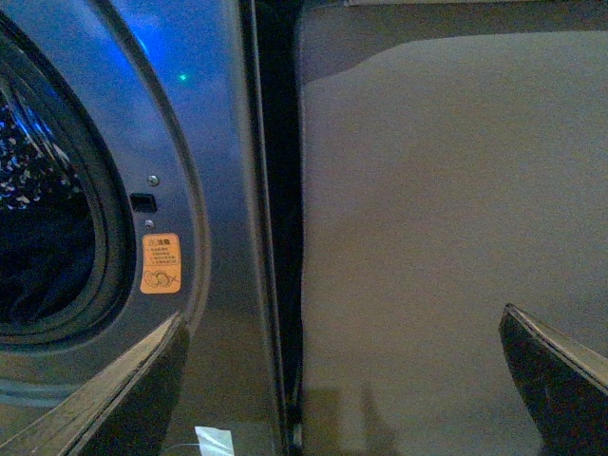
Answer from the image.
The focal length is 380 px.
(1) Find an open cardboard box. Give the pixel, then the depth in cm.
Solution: No open cardboard box in view.
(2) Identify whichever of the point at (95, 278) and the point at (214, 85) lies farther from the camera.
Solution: The point at (95, 278).
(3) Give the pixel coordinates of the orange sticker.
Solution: (160, 263)
